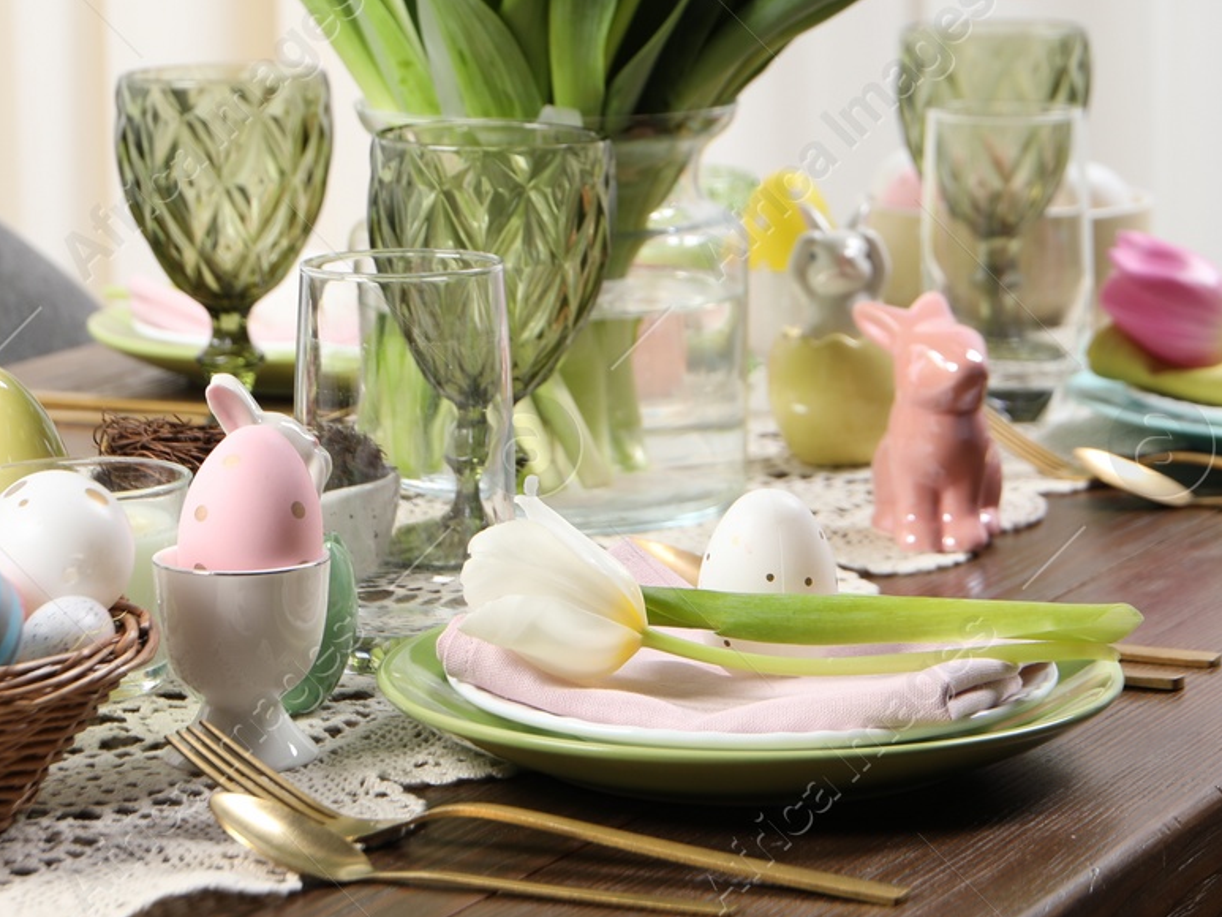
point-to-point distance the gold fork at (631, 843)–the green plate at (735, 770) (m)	0.037
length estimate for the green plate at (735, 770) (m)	0.200
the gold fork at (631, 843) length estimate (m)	0.207
